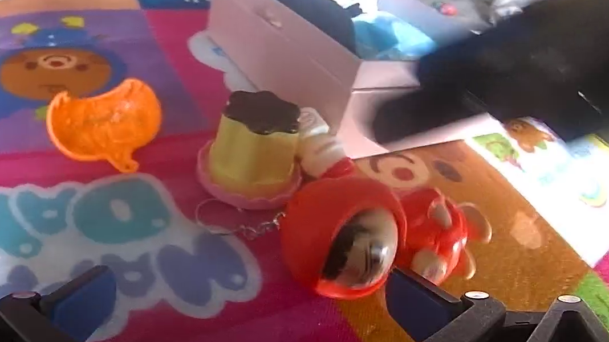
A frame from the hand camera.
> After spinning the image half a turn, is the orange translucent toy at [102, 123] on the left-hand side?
no
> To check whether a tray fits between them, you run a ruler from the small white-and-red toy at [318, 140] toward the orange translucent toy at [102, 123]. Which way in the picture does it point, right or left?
left
